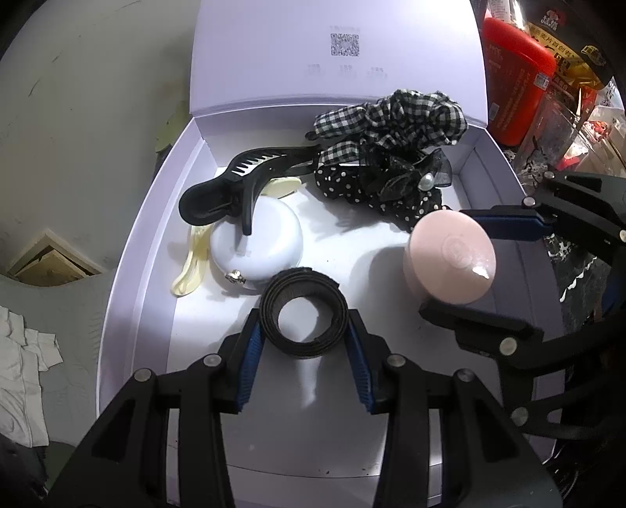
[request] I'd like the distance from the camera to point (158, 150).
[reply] Approximately 22.5 cm.
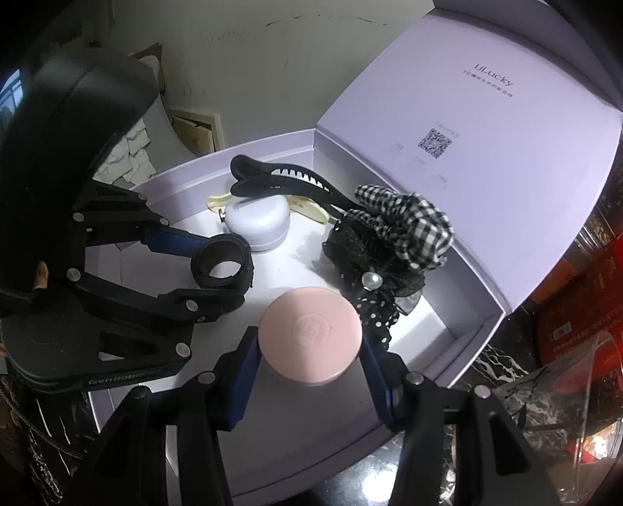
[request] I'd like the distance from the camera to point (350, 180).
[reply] Approximately 19.6 cm.
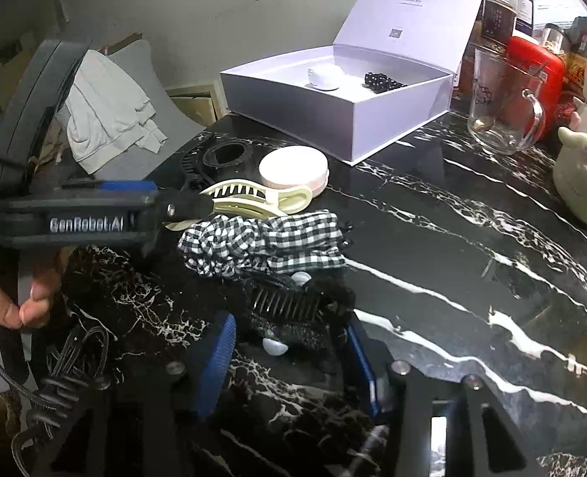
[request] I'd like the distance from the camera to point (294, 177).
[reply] Approximately 17.6 cm.
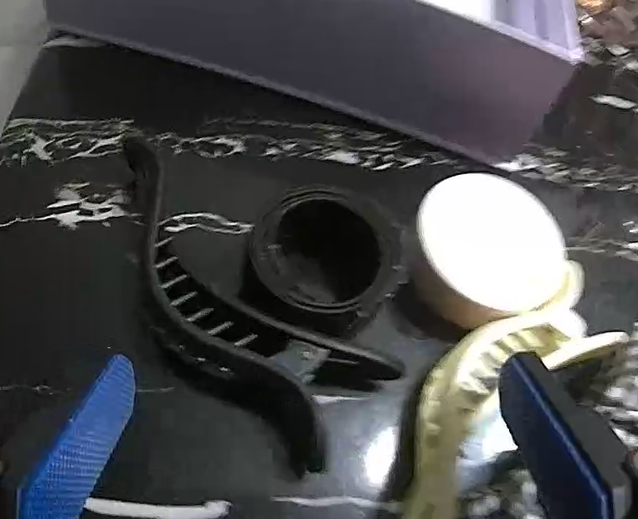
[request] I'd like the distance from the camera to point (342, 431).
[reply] Approximately 13.9 cm.
